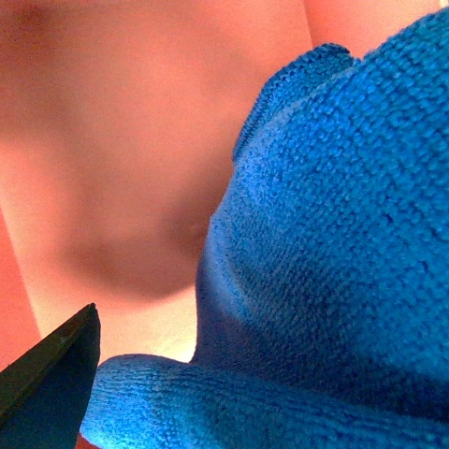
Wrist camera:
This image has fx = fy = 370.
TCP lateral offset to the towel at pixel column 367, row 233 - 18 millimeters to the right
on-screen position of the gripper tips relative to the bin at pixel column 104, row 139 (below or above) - below
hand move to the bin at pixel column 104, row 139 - 78 millimeters to the left, then 3 millimeters up, then 149 millimeters forward
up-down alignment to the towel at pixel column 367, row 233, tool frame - 38 millimeters up
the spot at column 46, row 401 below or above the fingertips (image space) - below
